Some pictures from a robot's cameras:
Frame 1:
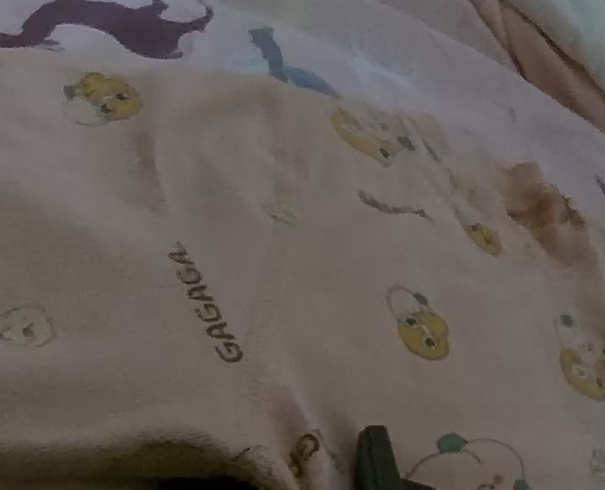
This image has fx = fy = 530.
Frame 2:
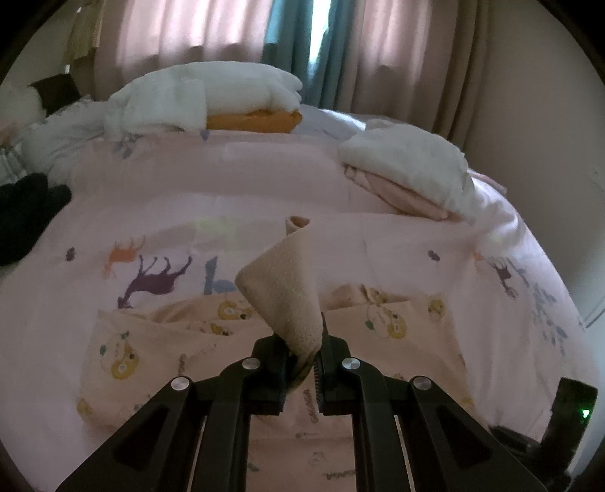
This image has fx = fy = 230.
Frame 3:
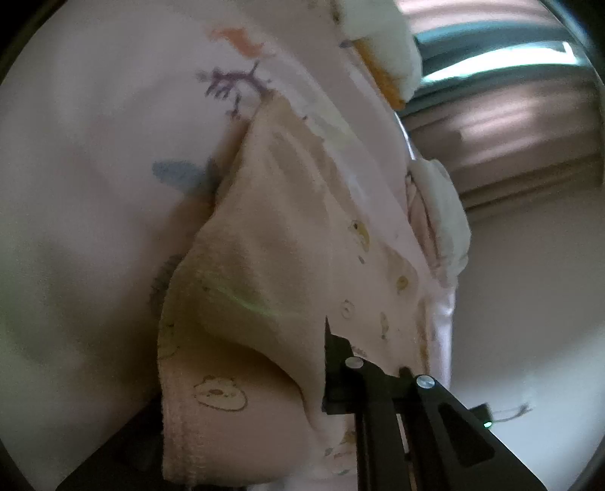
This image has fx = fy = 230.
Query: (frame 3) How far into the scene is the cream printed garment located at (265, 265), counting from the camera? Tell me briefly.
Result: Looks like 7.4 cm.
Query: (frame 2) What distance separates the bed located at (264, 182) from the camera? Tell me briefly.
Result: The bed located at (264, 182) sits about 38.0 cm away.
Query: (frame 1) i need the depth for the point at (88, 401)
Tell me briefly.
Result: Somewhere near 8.0 cm.
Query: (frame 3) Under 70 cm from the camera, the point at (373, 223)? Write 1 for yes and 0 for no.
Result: 1
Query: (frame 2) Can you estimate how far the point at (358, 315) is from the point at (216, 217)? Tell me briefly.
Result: They're about 22.8 cm apart.
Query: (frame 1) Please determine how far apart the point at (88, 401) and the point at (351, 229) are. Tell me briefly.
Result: About 10.1 cm, straight-line.
